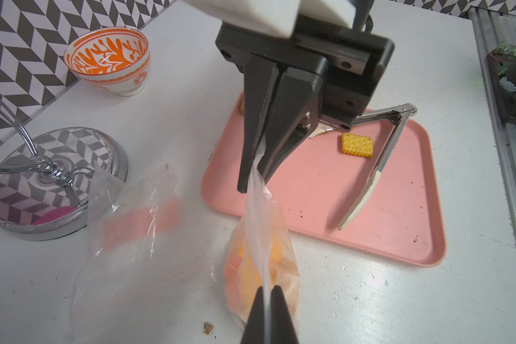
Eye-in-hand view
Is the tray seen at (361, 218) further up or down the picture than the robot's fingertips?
up
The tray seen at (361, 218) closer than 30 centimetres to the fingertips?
yes
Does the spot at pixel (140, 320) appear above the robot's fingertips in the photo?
no
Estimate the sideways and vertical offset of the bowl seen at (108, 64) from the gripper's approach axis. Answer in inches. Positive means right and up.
(-10.1, 3.7)
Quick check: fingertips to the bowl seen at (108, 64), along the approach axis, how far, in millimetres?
326
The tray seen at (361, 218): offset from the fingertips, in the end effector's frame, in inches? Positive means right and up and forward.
(5.2, -2.8, 5.5)
